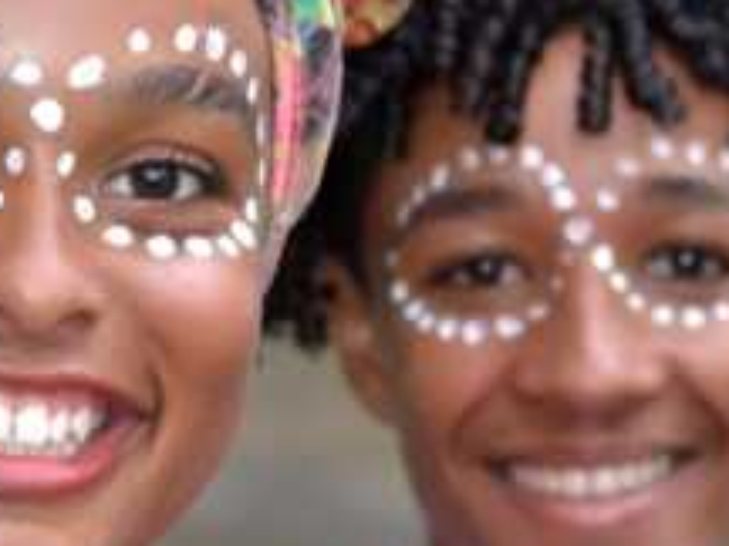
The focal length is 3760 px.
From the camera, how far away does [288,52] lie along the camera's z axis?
300 cm

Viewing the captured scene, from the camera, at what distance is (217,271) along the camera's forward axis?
2.90m

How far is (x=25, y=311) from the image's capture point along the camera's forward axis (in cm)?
283

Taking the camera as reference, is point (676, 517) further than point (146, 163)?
Yes

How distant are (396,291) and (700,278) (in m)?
0.33

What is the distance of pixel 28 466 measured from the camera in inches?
113

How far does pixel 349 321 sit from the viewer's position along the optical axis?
4235mm

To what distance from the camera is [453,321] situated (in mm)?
4035

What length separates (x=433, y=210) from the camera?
405 centimetres

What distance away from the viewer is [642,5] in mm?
4108

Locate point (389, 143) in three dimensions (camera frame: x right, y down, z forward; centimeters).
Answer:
(3, -14, 408)

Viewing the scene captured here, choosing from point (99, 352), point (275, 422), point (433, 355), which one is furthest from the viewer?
point (275, 422)

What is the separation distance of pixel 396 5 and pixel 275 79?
0.21 metres

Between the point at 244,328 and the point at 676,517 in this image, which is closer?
the point at 244,328

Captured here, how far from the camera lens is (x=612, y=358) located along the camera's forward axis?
396 centimetres

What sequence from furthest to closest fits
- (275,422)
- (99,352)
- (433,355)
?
(275,422) → (433,355) → (99,352)

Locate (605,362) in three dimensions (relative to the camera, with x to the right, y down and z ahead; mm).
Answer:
(254, 94, 3960)

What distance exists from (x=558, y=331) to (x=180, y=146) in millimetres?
1129

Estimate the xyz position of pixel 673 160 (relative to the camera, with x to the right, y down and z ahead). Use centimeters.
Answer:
(33, -12, 403)

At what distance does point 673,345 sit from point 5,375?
51.2 inches

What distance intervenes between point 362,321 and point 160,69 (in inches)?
52.2

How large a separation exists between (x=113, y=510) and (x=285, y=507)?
335 inches

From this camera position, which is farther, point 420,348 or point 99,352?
point 420,348
